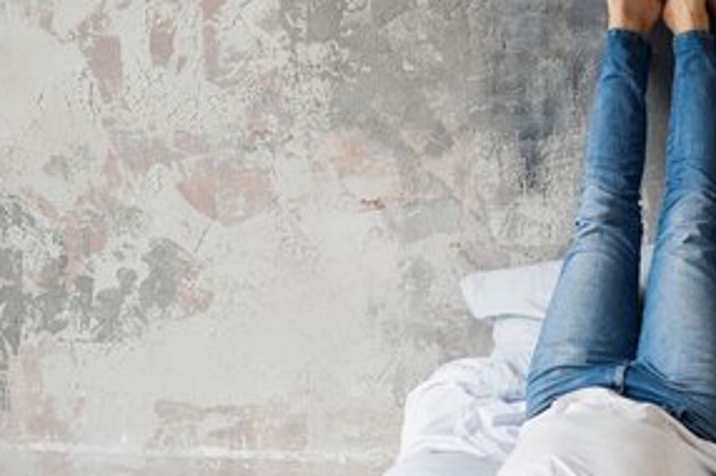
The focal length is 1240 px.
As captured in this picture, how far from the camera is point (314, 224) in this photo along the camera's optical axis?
2.90 meters

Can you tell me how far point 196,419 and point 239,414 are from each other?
110 millimetres

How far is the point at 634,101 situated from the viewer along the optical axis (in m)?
2.51

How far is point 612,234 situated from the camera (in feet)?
8.11

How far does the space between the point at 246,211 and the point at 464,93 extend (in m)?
0.59

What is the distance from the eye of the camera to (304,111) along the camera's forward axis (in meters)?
2.84

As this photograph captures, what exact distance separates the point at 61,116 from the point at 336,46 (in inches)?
27.1

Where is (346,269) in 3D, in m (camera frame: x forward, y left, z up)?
(2.90, 0.02, -0.07)

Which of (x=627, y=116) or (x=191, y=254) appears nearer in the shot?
(x=627, y=116)

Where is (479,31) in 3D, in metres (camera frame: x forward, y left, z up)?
(2.69, -0.26, 0.45)

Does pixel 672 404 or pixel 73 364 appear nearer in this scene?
pixel 672 404

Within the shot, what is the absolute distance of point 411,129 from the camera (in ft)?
9.11

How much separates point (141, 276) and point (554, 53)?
112 centimetres

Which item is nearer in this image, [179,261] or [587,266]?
[587,266]

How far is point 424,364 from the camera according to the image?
114 inches

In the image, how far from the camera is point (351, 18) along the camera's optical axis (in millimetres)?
2759

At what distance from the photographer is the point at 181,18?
287cm

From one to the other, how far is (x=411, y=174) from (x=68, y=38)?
0.84 metres

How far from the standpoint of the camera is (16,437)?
126 inches

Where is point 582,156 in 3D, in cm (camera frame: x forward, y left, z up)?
(269, -49, 18)

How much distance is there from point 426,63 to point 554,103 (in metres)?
0.29
